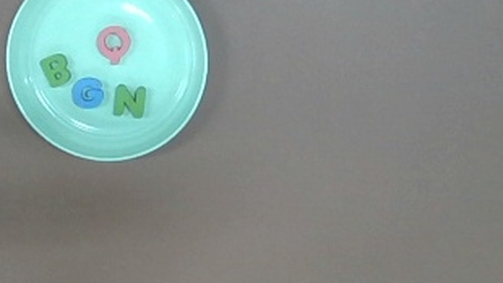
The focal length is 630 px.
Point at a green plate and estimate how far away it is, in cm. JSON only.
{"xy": [106, 44], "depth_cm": 63.5}
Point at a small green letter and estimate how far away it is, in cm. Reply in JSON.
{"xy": [124, 101], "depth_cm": 64.3}
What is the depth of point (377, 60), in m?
0.636
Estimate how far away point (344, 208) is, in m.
0.664
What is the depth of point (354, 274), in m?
0.677
